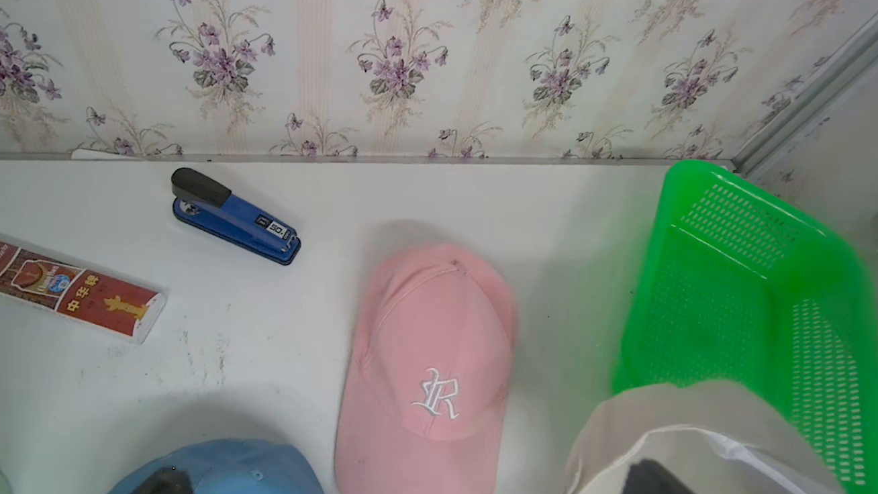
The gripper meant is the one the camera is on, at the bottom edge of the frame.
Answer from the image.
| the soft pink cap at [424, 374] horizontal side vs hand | right |
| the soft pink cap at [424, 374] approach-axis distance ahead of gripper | 24.2 cm |
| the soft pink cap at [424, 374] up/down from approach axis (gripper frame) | 20.3 cm down |
